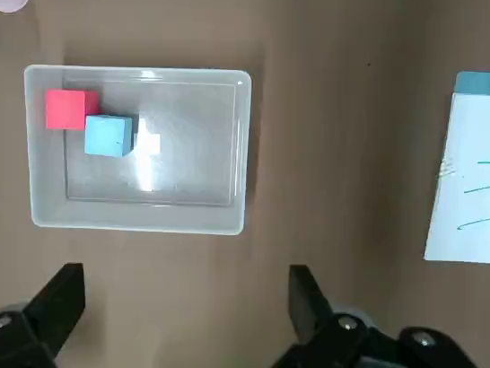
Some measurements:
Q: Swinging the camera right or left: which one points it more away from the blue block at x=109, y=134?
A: right
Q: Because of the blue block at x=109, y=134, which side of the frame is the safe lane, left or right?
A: right
